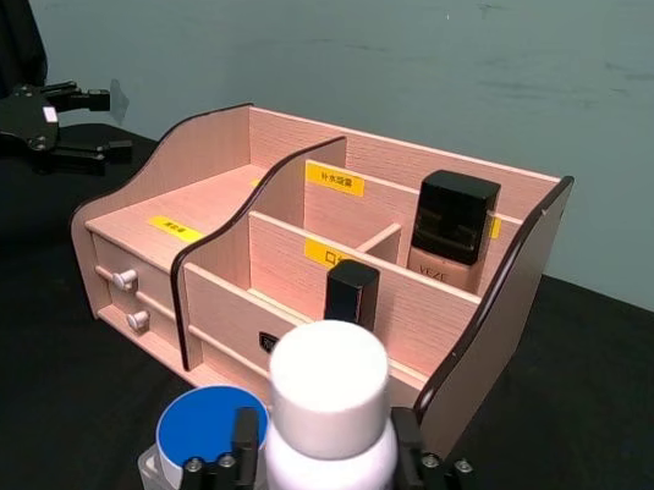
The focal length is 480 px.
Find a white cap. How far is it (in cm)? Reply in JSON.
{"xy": [328, 364], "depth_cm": 13.4}
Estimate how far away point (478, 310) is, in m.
0.23
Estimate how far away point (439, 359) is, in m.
0.26
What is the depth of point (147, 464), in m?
0.23
